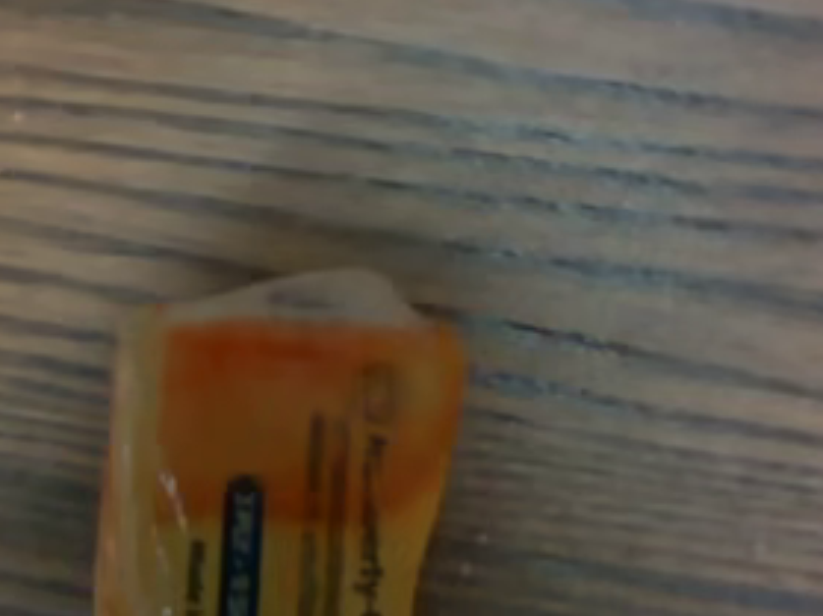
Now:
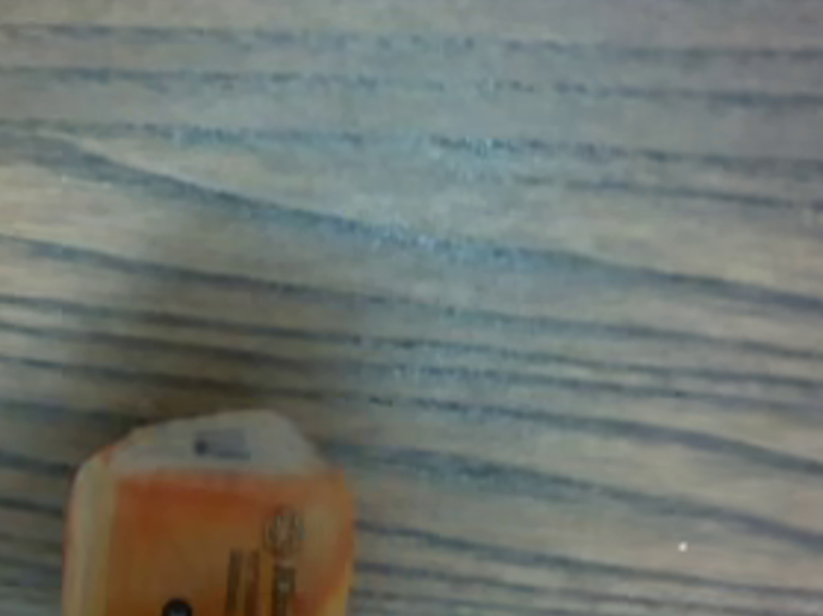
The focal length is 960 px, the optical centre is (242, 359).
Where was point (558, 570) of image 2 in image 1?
out of view
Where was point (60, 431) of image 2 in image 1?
[410, 265]
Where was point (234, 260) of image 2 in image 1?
[627, 64]
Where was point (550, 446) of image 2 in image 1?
out of view
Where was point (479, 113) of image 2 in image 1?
out of view
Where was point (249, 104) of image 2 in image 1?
out of view
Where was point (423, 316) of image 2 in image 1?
out of view
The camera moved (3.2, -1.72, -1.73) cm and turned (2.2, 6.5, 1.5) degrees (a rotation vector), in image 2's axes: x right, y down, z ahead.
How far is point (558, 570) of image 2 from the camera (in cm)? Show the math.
In image 1: out of view, so can't triangulate
Depth by eye ≈ 13.3 cm
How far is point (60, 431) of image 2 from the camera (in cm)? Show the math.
In image 1: (410, 265)
Lens distortion: small
Corrected for the turn = (410, 265) rotated by (-2.2, -6.5, -1.5) degrees = (297, 300)
Parallax in x = 297 − 60 = 237 px
Pixels from centre = 297 − 242 = 55 px
Depth = (focal length × move right − pixels from centre × move ahead) ÷ parallax = (960 × 3.2 − 55 × (-1.73)) ÷ 237 = (3072 − (-95.15)) ÷ 237 = 3167.15 ÷ 237 = 13.4 cm
